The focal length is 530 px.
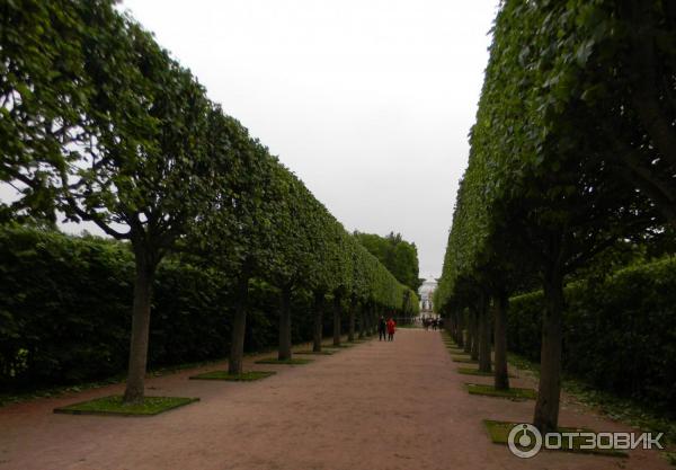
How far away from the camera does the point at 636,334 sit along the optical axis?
38.4 feet

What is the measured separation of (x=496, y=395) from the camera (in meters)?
13.2

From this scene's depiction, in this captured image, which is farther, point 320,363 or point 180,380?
point 320,363

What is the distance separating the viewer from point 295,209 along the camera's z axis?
2023 cm

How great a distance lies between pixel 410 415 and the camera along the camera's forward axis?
10.3 m

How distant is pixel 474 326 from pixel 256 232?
14.1 m

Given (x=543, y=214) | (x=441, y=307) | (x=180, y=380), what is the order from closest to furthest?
(x=543, y=214)
(x=180, y=380)
(x=441, y=307)

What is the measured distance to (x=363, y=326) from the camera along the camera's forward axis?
46.4 metres

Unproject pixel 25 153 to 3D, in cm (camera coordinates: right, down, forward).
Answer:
(-319, -83, 540)

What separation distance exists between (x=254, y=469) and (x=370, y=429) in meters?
2.92

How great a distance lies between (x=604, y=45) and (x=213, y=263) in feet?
34.5

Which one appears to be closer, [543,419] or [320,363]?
[543,419]

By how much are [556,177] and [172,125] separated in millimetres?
7091

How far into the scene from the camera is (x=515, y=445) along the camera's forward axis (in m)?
8.01

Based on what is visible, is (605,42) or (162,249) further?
(162,249)

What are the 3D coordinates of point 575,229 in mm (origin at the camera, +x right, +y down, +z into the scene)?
(3697, -88, 8242)

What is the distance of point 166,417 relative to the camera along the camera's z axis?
937 centimetres

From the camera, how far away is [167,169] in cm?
1038

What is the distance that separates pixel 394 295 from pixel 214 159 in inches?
2055

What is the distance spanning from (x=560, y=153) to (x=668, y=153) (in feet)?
3.45

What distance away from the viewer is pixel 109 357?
13.7 metres

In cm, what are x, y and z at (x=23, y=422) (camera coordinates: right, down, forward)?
(-518, 308, 870)

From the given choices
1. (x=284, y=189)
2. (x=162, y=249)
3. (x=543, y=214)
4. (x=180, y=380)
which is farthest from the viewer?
(x=284, y=189)
